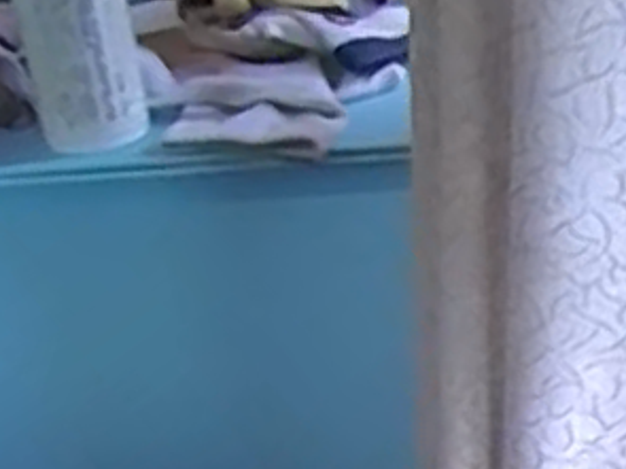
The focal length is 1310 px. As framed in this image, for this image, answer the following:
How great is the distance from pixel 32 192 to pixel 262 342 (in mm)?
184

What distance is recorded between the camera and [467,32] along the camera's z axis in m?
0.28

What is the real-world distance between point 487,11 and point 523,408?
101mm

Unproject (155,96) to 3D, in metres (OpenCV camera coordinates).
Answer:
(-0.070, -0.061, 0.591)

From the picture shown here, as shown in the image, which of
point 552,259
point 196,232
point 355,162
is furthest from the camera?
point 196,232

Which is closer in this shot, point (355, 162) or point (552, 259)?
point (552, 259)

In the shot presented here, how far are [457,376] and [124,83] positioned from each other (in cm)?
28.8

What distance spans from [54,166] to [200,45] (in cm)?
10.4

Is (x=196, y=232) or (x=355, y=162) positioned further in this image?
(x=196, y=232)

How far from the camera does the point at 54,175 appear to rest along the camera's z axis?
0.59m

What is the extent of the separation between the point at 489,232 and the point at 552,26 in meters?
0.07

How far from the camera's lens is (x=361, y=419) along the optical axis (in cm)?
77.3

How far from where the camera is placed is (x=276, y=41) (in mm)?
614

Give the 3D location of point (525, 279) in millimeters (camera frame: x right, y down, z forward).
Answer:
(48, 10, 291)

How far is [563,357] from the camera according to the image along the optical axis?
299 millimetres

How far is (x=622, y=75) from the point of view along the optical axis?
0.25m

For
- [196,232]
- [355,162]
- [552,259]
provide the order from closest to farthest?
[552,259] → [355,162] → [196,232]

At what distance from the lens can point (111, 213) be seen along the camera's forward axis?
62.2 cm

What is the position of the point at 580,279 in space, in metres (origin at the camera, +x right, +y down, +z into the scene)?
(0.058, 0.010, 0.281)

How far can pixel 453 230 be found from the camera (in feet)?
1.01

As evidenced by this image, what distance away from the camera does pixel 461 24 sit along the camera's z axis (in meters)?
0.28

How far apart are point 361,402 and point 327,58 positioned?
0.24 m

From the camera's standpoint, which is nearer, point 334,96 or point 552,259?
point 552,259
